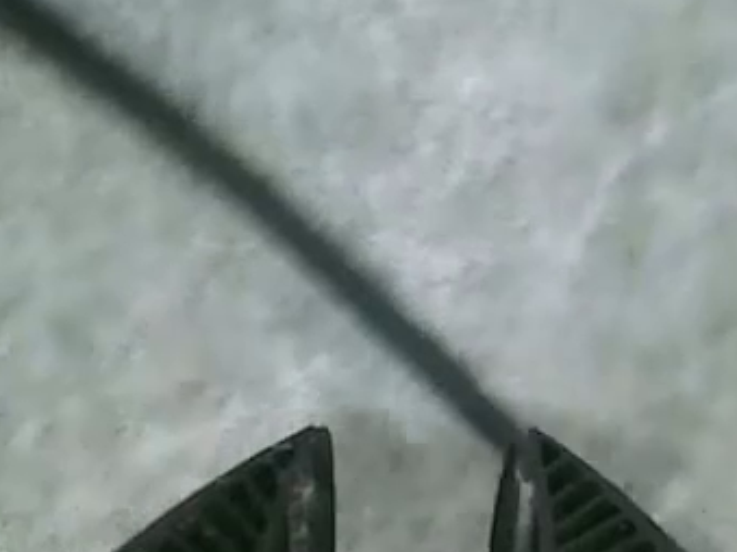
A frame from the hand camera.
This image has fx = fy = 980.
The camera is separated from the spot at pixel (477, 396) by 13 centimeters.
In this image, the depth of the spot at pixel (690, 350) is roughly 13 centimeters.
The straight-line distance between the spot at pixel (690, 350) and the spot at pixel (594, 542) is 4 centimeters.
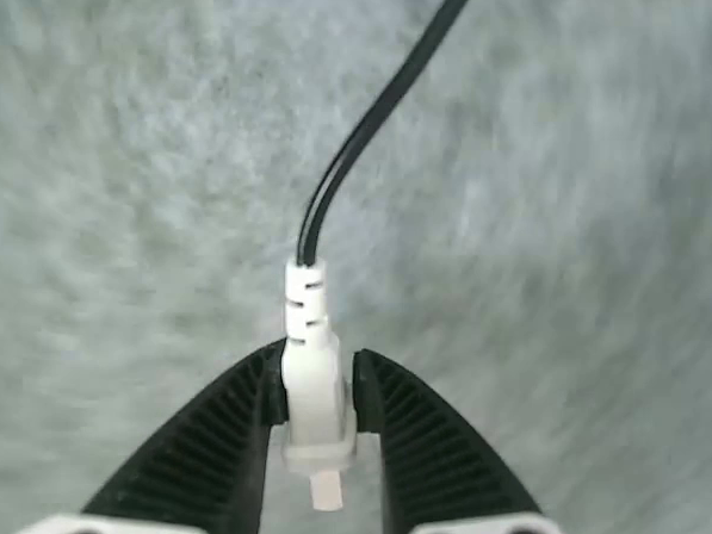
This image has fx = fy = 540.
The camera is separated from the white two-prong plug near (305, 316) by 11 centimeters.
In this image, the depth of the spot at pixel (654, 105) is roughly 12 centimeters.
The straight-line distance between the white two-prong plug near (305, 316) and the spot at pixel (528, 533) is 6 centimeters.
